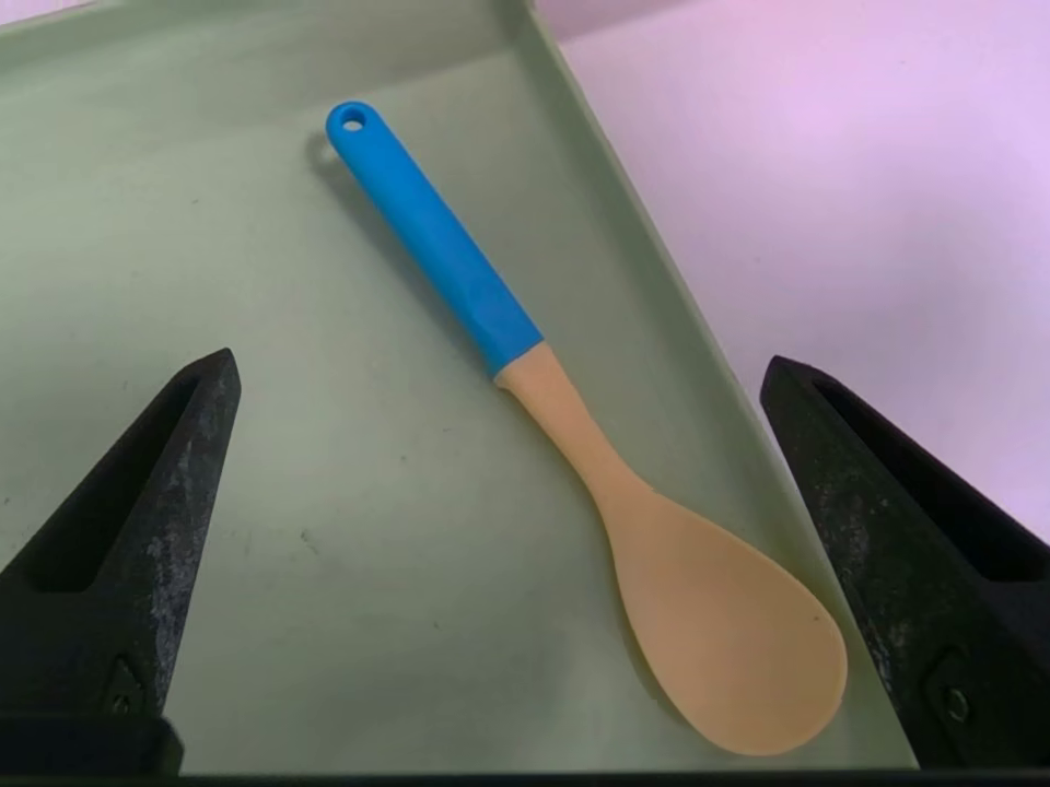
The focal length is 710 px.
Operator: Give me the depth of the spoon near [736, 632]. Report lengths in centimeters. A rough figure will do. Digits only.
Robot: 16
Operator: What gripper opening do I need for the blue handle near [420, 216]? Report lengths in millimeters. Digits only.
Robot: 14
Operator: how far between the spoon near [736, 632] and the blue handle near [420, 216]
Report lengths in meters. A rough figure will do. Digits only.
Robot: 0.12
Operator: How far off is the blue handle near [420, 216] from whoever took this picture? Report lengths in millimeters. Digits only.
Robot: 171
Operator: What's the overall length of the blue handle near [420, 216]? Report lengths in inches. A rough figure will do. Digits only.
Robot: 3
